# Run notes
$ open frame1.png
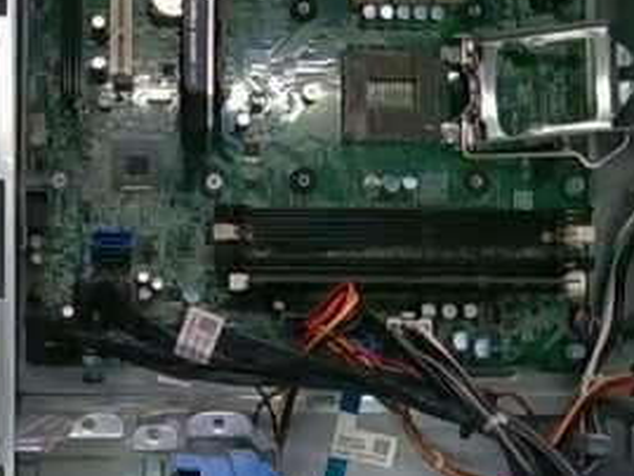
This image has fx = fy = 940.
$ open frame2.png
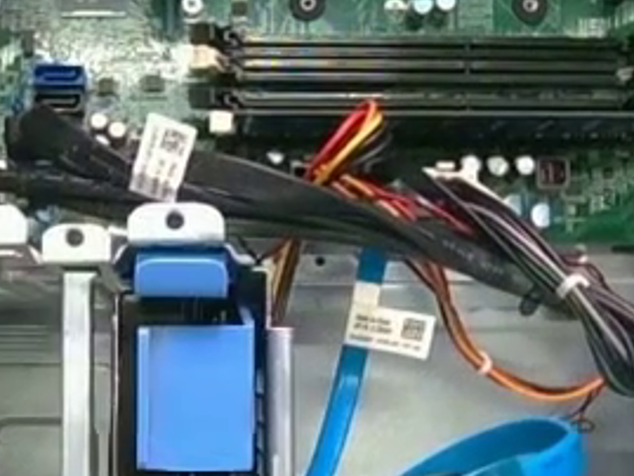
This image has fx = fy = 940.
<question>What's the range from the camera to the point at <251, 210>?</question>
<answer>24.4 cm</answer>
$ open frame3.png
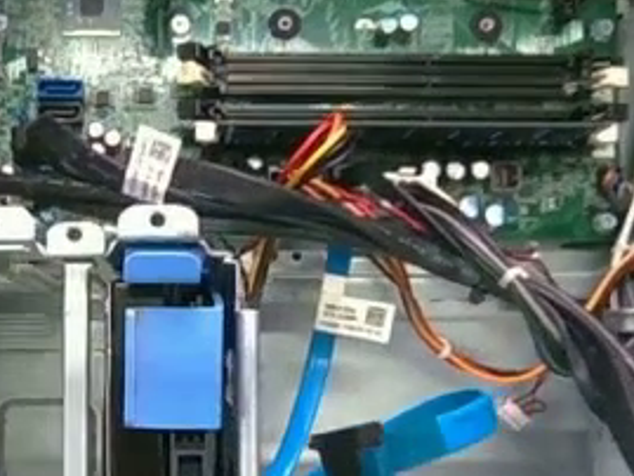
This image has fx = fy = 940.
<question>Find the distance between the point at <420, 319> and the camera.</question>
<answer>33.5 cm</answer>
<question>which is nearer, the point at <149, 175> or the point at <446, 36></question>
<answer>The point at <149, 175></answer>
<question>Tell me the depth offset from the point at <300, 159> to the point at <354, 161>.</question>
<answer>6.5 cm</answer>
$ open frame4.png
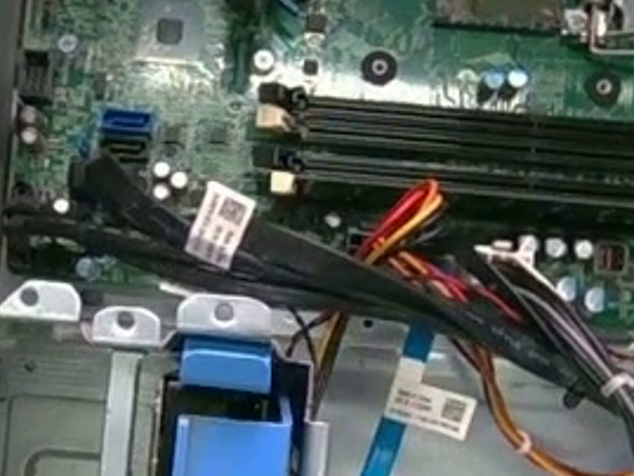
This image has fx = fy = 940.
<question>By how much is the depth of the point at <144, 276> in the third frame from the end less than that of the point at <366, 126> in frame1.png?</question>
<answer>25.7 cm</answer>
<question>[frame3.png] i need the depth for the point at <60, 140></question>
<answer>28.2 cm</answer>
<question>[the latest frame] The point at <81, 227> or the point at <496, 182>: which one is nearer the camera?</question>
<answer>The point at <81, 227></answer>
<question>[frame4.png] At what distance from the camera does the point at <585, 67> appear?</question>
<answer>33.5 cm</answer>
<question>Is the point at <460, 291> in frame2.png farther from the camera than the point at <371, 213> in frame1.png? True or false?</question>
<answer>False</answer>
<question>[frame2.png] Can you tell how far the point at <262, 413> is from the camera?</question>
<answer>17.7 cm</answer>
